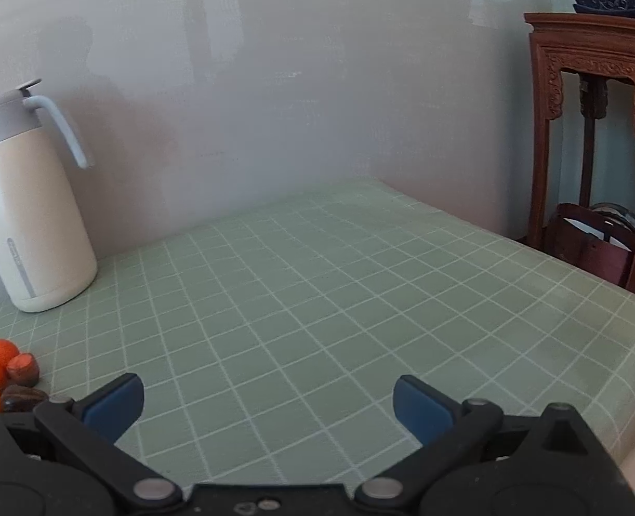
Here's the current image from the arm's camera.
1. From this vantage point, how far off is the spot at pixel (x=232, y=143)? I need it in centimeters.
The camera is 53.9 centimeters from the spot at pixel (x=232, y=143).
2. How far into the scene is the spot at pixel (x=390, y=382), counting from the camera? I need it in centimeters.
Somewhere near 24.0 centimeters.
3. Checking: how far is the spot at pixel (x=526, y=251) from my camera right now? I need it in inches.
Approximately 14.6 inches.
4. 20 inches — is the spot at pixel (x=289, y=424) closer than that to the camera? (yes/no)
Yes
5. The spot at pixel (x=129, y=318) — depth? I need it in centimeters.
33.9 centimeters, roughly.
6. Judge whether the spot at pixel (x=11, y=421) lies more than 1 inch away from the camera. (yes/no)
Yes
